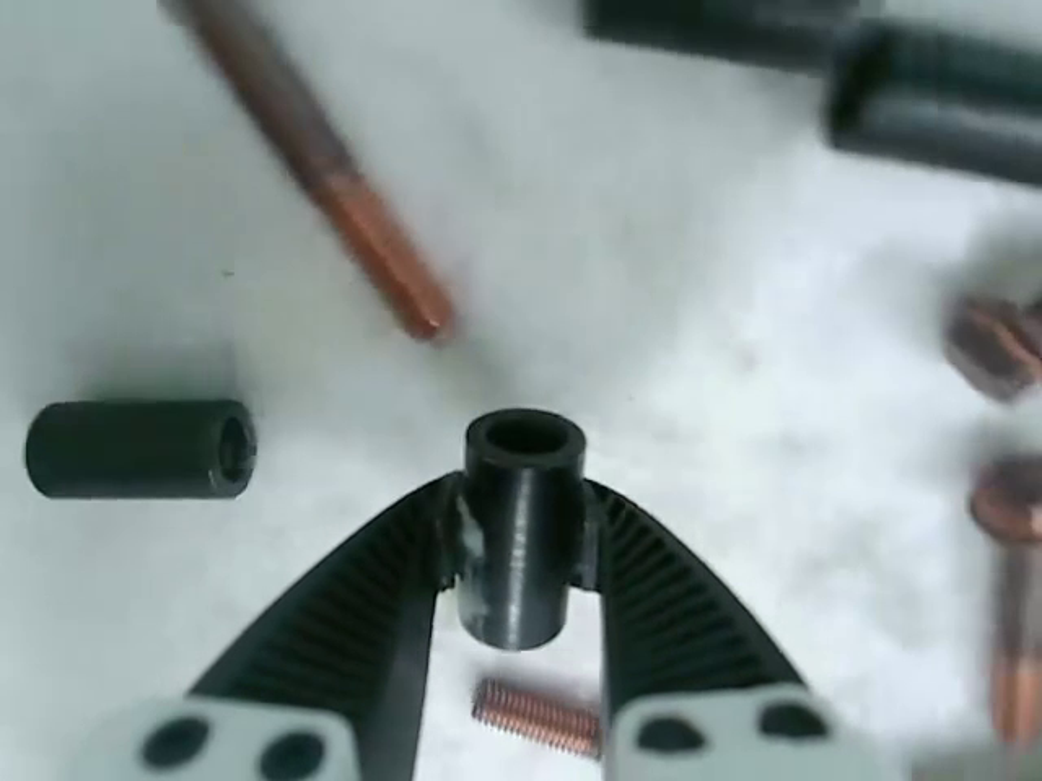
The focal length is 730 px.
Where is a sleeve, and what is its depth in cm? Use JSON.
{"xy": [523, 545], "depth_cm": 10.8}
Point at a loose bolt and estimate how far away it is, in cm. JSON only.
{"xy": [310, 155], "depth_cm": 10.4}
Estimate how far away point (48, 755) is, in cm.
17.3
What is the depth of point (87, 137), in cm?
11.4
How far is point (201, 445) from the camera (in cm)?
12.0
